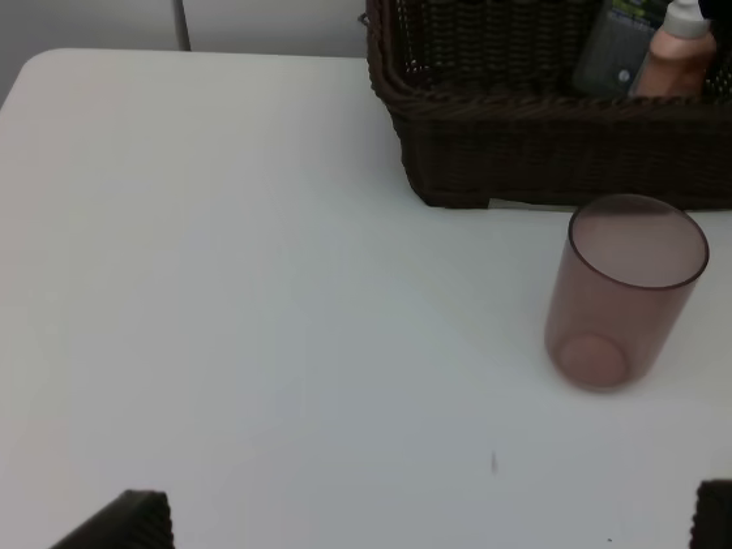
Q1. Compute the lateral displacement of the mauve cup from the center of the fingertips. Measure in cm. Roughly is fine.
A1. 12 centimetres right

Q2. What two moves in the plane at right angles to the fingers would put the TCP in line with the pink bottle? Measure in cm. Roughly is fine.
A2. 17 centimetres right, then 4 centimetres up

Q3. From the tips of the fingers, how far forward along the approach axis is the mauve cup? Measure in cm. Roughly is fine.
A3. about 30 centimetres

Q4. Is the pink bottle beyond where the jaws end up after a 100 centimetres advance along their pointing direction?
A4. no

